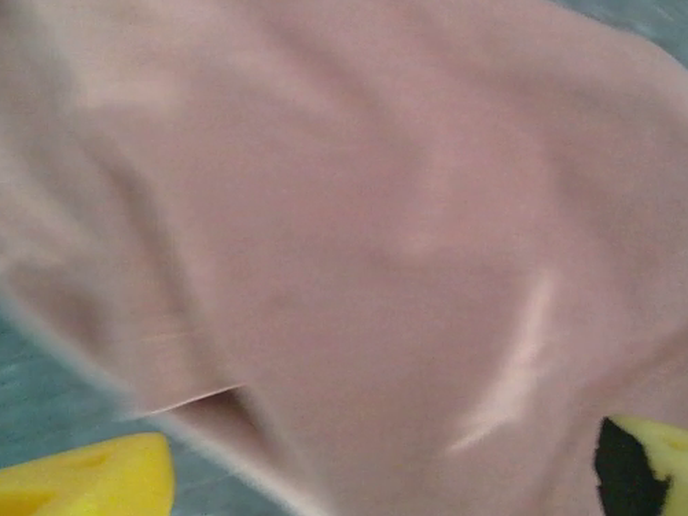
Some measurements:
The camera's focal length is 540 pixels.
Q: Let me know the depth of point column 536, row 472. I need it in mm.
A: The photo places point column 536, row 472 at a depth of 181mm.
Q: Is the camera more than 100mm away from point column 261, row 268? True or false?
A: True
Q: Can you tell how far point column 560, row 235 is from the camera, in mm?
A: Relative to the camera, point column 560, row 235 sits at a depth of 180mm.
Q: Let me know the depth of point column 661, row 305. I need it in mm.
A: The camera sees point column 661, row 305 at a depth of 178mm.
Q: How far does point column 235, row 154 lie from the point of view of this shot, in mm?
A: The camera is separated from point column 235, row 154 by 188mm.
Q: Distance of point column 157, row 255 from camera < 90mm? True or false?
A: False
